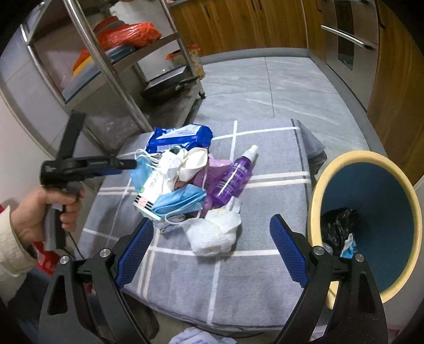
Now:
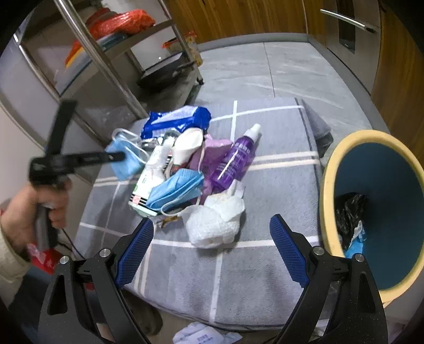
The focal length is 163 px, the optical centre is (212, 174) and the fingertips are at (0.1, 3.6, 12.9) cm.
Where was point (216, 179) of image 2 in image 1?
[216, 195]
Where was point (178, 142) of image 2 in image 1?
[183, 160]
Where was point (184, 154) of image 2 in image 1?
[190, 173]
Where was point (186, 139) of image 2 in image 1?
[191, 158]
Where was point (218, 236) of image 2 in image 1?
[217, 245]
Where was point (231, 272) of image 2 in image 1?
[227, 277]
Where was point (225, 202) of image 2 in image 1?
[224, 216]
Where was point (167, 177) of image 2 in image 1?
[172, 190]
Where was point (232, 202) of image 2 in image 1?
[230, 216]
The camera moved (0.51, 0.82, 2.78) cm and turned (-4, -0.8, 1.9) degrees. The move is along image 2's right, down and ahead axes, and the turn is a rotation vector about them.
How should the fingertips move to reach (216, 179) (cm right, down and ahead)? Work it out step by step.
Same point in image 1: (216, 195)
Lens distortion: small
With the camera's turn undone = (216, 195) rotated by (4, 0.8, -1.9) degrees = (219, 183)
Shift in y = 183 - 179 = 4 px, too small to triangulate
Depth by eye ≈ 22.3 cm
Right of the camera = (x - centre x) × depth / focal length = (216 - 212) × 22.3 / 163 = 0.5 cm
Down from the camera = (y - centre y) × depth / focal length = (179 - 174) × 22.3 / 163 = 0.7 cm
From the fingertips = (right, down, depth) - fingertips = (0.5, 0.7, 22.3) - (0.1, 3.6, 12.9) = (0.4, -2.9, 9.4) cm
If I closed now, would that point be between the fingertips? no
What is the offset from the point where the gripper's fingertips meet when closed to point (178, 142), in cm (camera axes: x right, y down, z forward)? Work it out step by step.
Same point in image 1: (183, 160)
Lens distortion: small
With the camera's turn undone = (183, 160) rotated by (4, 0.8, -1.9) degrees = (184, 149)
Shift in y = 149 - 142 = 7 px, too small to triangulate
Depth by eye ≈ 21.0 cm
Right of the camera ≈ -4.6 cm
Down from the camera ≈ -4.3 cm
From the fingertips = (right, down, depth) - fingertips = (-4.6, -4.3, 21.0) - (0.1, 3.6, 12.9) = (-4.7, -7.9, 8.1) cm
If I closed now, would that point be between the fingertips? no
